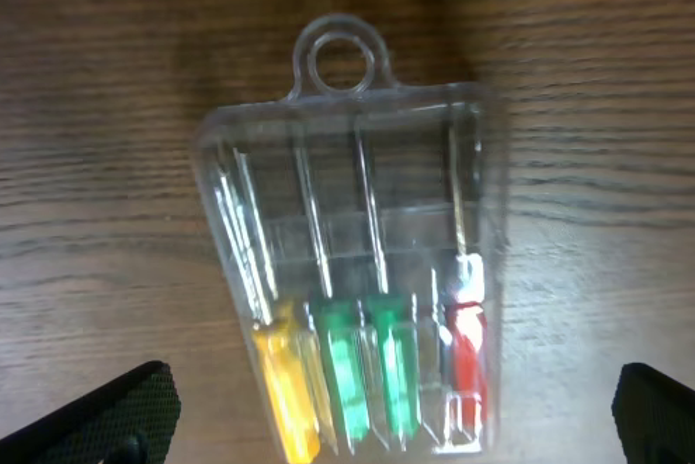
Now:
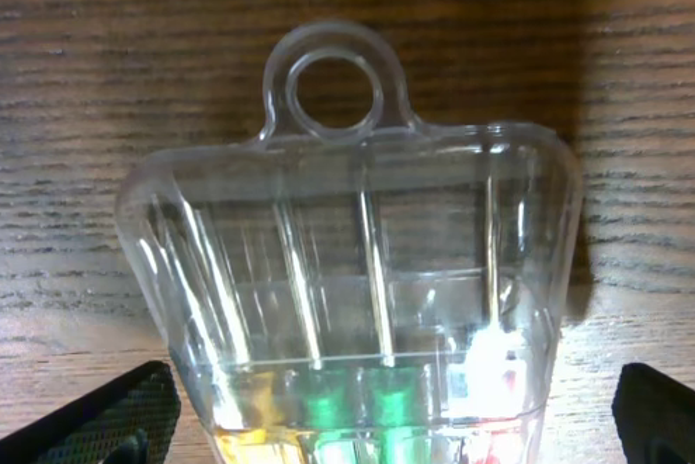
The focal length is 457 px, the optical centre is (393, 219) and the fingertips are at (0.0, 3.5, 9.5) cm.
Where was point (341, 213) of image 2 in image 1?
[346, 161]
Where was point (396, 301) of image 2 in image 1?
[387, 233]
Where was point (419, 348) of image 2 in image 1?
[405, 272]
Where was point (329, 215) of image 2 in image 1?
[337, 164]
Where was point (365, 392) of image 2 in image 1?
[364, 307]
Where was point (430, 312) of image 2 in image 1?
[412, 242]
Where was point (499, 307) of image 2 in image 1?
[464, 236]
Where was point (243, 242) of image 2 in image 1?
[273, 182]
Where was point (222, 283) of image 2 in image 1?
[257, 216]
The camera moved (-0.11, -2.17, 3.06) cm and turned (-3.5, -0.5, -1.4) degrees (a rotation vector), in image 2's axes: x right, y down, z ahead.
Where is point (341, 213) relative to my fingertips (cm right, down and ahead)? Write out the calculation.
Match in image 1: (346, 161)
Lens distortion: small
Corrected for the turn = (346, 161) rotated by (3.5, 0.5, 1.4) degrees = (351, 131)
Shift in y = 131 − 213 = -82 px
Pixels from centre = 131 − 219 = -88 px
Depth = (focal length × move down − pixels from centre × move ahead) ÷ shift = (457 × (-2.17) − (-88) × 3.06) ÷ (-82) = (-991.69 − (-269.28)) ÷ (-82) = -722.41 ÷ (-82) = 8.8 cm
Right of the camera = (x − centre x) × depth ÷ focal length = (341 − 393) × 8.8 ÷ 457 = -1.0 cm
Down from the camera = (y − centre y) × depth ÷ focal length = (213 − 219) × 8.8 ÷ 457 = -0.1 cm
From the fingertips = (right, down, depth) − fingertips = (-1.0, -0.1, 8.8) − (0.0, 3.5, 9.5) = (-1.0, -3.6, -0.7) cm
Would the fingertips close on that exact spot? no
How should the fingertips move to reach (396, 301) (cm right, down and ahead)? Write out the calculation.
Match in image 1: (387, 233)
Lens distortion: small
Corrected for the turn = (387, 233) rotated by (3.5, 0.5, 1.4) degrees = (391, 205)
Shift in y = 205 − 301 = -96 px
Pixels from centre = 205 − 219 = -14 px
Depth = (focal length × move down − pixels from centre × move ahead) ÷ shift = (457 × (-2.17) − (-14) × 3.06) ÷ (-96) = (-991.69 − (-42.84)) ÷ (-96) = -948.85 ÷ (-96) = 9.9 cm
Right of the camera = (x − centre x) × depth ÷ focal length = (396 − 393) × 9.9 ÷ 457 = 0.1 cm
Down from the camera = (y − centre y) × depth ÷ focal length = (301 − 219) × 9.9 ÷ 457 = 1.8 cm
From the fingertips = (right, down, depth) − fingertips = (0.1, 1.8, 9.9) − (0.0, 3.5, 9.5) = (0.1, -1.7, 0.4) cm
Would the fingertips close on that exact spot? maybe
